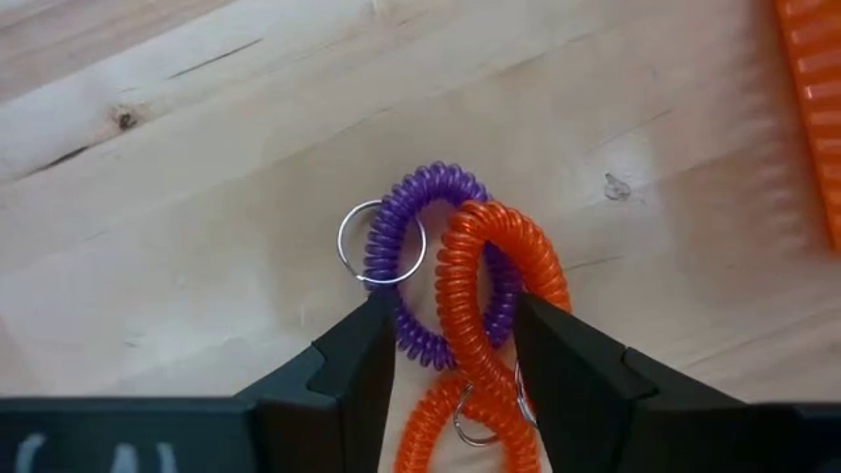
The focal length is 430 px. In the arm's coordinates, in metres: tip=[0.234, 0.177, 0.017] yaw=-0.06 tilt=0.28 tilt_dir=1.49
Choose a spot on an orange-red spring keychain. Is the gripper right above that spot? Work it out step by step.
Orange-red spring keychain: at (482, 222)
Spot straight below the gripper: (461, 308)
Offset right in the picture ≈ 0.006 m
Offset up in the picture ≈ 0.023 m
Picture right, in the arm's axes = (cos(yaw), sin(yaw)) = (cos(-0.06), sin(-0.06)) = (0.998, -0.060)
Picture up, in the arm's axes = (-sin(yaw), cos(yaw)) = (0.060, 0.998)
Move = offset right * picture right + offset up * picture up = 0.006 * (0.998, -0.060) + 0.023 * (0.060, 0.998) = (0.007, 0.023) m
New position = tip + move = (0.234, 0.177) + (0.007, 0.023) = (0.241, 0.200) m
Distance to move = sqrt(0.007^2 + 0.023^2) = 0.024 m
Lined up (within 0.02 m)? 0.024 >= 0.02, so no
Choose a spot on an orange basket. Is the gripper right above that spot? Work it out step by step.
Orange basket: at (821, 70)
Spot straight below the gripper: (461, 308)
Offset right in the picture ≈ 0.088 m
Offset up in the picture ≈ 0.060 m
Picture right, in the arm's axes = (cos(yaw), sin(yaw)) = (cos(-0.06), sin(-0.06)) = (0.998, -0.060)
Picture up, in the arm's axes = (-sin(yaw), cos(yaw)) = (0.060, 0.998)
Move = offset right * picture right + offset up * picture up = 0.088 * (0.998, -0.060) + 0.060 * (0.060, 0.998) = (0.091, 0.055) m
New position = tip + move = (0.234, 0.177) + (0.091, 0.055) = (0.325, 0.232) m
Distance to move = sqrt(0.091^2 + 0.055^2) = 0.106 m
Lined up (within 0.02 m)? 0.106 >= 0.02, so no
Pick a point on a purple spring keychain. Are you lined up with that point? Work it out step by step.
Purple spring keychain: at (439, 181)
Spot straight below the gripper: (461, 308)
Offset right in the picture ≈ -0.006 m
Offset up in the picture ≈ 0.034 m
Picture right, in the arm's axes = (cos(yaw), sin(yaw)) = (cos(-0.06), sin(-0.06)) = (0.998, -0.060)
Picture up, in the arm's axes = (-sin(yaw), cos(yaw)) = (0.060, 0.998)
Move = offset right * picture right + offset up * picture up = -0.006 * (0.998, -0.060) + 0.034 * (0.060, 0.998) = (-0.004, 0.034) m
New position = tip + move = (0.234, 0.177) + (-0.004, 0.034) = (0.230, 0.211) m
Distance to move = sqrt((-0.004)^2 + 0.034^2) = 0.034 m
Lined up (within 0.02 m)? 0.034 >= 0.02, so no
